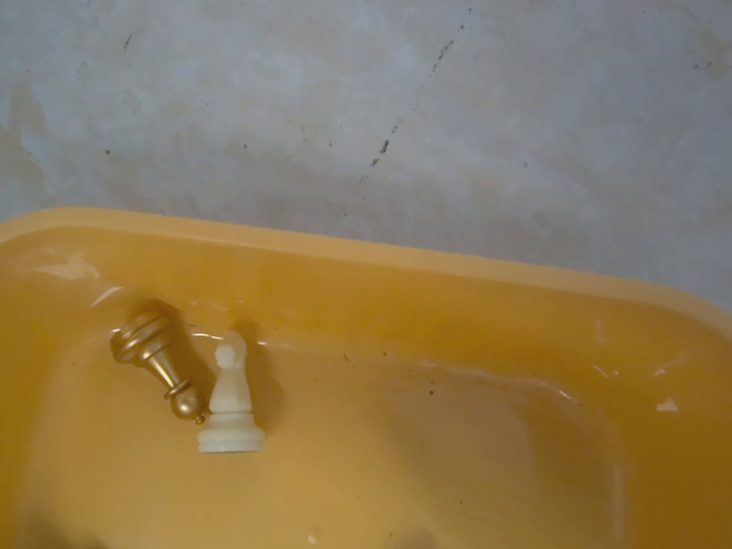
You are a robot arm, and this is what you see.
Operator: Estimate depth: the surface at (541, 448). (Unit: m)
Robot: Roughly 0.18 meters.
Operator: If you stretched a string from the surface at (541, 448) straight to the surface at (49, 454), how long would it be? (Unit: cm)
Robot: Roughly 19 centimeters.
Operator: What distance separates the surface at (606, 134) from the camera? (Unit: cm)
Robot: Roughly 22 centimeters.
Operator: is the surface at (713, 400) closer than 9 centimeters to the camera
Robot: No.
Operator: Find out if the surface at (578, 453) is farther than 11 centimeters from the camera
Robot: Yes.
